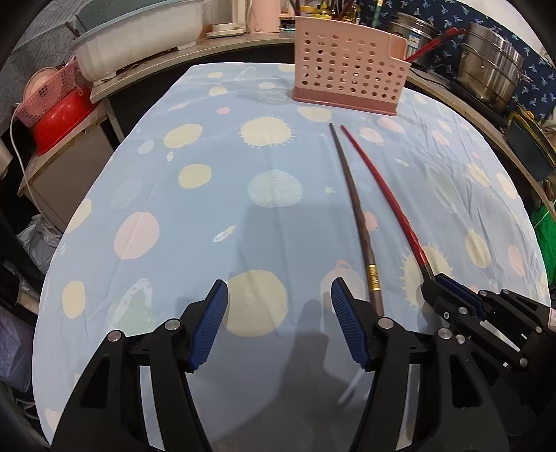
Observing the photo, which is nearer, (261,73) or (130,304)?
(130,304)

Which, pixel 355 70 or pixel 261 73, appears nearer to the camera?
pixel 355 70

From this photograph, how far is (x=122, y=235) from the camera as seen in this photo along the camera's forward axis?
0.500 feet

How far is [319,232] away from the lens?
0.166 meters

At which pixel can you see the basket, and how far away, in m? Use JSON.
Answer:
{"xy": [348, 65], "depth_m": 0.238}

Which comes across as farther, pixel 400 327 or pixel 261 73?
pixel 261 73

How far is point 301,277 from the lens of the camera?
144 millimetres

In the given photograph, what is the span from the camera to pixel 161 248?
0.150m

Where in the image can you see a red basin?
(59, 121)

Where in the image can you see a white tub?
(138, 38)

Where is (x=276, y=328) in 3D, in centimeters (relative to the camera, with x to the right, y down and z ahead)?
(-0.1, 6.4, 12.3)

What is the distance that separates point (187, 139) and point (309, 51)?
0.711ft

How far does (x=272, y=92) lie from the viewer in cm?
31.4

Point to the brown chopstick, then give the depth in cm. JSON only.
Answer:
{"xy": [358, 215], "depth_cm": 17.4}

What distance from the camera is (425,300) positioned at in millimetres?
133

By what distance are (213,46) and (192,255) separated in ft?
1.882

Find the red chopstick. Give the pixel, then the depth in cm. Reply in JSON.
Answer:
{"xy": [390, 197], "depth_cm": 18.7}

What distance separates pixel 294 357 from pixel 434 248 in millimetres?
154

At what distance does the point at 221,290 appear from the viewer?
11.2 cm

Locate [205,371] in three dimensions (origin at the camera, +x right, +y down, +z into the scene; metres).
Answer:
(-0.044, 0.089, 0.103)

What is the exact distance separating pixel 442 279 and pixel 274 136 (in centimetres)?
22.6

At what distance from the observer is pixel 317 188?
0.192m
